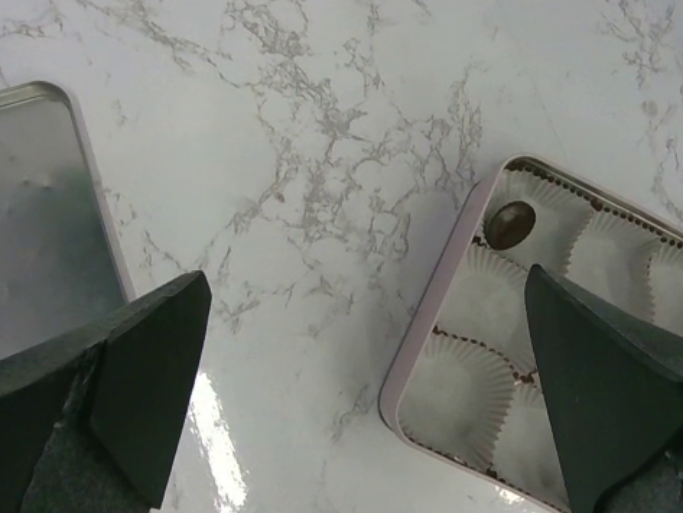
(1) Would the gripper be moving toward the grey metal plate at (7, 266) if it shifted to the right?
a) Yes
b) No
Solution: b) No
(2) Hey, how would you shift the grey metal plate at (7, 266) so it ends up where the tray at (672, 281) is? Use the camera's left/right, up/down and forward/back.
a) left by 0.415 m, down by 0.011 m, forward by 0.024 m
b) right by 0.415 m, down by 0.011 m, forward by 0.024 m
Solution: b) right by 0.415 m, down by 0.011 m, forward by 0.024 m
